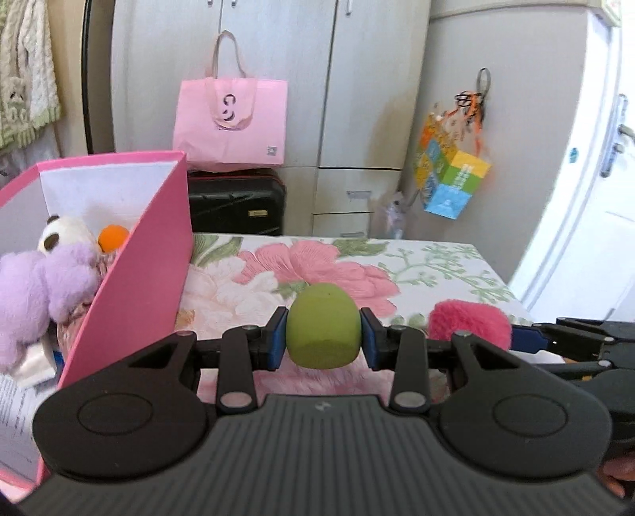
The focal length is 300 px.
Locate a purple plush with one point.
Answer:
(35,289)

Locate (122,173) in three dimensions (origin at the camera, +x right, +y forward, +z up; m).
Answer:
(-0.201, 0.244, 0.074)

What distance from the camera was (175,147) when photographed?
695 mm

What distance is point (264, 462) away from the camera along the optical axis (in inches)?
1.70

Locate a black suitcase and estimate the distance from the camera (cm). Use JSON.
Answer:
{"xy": [235, 202], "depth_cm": 74.8}

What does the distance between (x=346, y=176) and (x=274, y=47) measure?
516 mm

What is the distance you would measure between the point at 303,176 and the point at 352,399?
3.189ft

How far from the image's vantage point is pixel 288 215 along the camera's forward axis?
106.5cm

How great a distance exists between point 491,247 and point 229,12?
3.137ft

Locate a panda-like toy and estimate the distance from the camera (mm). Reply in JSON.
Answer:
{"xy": [66, 235], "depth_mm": 179}

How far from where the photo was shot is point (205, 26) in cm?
62.7

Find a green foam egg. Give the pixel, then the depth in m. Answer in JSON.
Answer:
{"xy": [324, 331], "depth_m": 0.116}

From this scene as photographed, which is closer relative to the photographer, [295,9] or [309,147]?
[295,9]

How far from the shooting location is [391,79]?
0.871 meters

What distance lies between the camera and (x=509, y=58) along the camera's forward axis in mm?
512

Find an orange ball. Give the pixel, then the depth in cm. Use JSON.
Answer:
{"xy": [113, 235], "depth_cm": 23.8}

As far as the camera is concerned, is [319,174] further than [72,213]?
Yes

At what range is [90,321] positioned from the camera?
3.39 inches

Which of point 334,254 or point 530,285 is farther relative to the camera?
point 530,285

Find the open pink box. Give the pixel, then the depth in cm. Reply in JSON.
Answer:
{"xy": [146, 254], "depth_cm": 15.7}

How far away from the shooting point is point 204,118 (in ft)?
2.309

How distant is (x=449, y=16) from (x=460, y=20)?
7.8 centimetres

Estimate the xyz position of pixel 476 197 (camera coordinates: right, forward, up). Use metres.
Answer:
(0.407, 0.695, 0.130)
